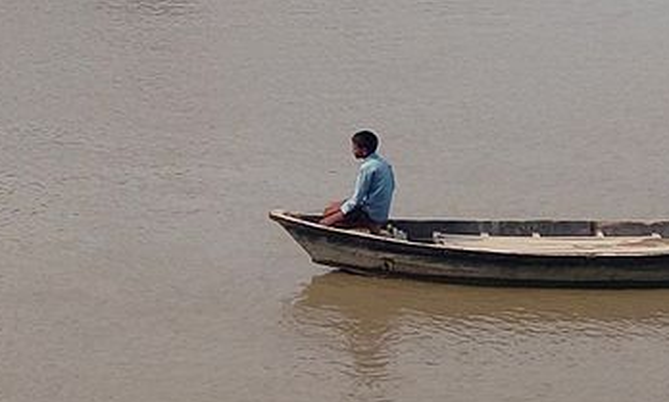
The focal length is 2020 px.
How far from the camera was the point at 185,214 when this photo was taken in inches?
712

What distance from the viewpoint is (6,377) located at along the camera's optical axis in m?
14.1

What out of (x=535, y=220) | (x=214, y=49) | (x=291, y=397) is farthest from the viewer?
(x=214, y=49)

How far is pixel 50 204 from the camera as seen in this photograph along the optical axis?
1845cm

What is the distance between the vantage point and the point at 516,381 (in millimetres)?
13884

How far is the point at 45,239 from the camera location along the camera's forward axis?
17403mm

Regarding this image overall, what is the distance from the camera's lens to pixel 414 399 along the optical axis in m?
13.7

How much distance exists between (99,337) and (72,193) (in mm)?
4153

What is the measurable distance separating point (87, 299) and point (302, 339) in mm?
1909

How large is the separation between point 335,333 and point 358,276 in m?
0.97

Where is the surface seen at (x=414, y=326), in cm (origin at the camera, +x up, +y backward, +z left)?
(-93, -1509, -60)

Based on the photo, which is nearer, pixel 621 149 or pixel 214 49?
pixel 621 149

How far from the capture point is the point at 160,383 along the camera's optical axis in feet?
45.9

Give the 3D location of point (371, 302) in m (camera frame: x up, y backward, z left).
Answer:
(-0.79, -15.56, -0.29)

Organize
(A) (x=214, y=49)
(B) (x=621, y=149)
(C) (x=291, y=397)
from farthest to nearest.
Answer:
(A) (x=214, y=49), (B) (x=621, y=149), (C) (x=291, y=397)

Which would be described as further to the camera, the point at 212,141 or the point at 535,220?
the point at 212,141

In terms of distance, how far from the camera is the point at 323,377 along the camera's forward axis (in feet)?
46.6

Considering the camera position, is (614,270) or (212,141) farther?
(212,141)

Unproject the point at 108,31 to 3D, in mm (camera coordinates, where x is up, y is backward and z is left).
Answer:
(2245, -27185, 3002)

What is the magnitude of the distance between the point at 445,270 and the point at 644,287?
1553 mm

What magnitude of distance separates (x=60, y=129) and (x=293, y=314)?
6701mm

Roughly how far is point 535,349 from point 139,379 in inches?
112

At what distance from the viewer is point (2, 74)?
962 inches
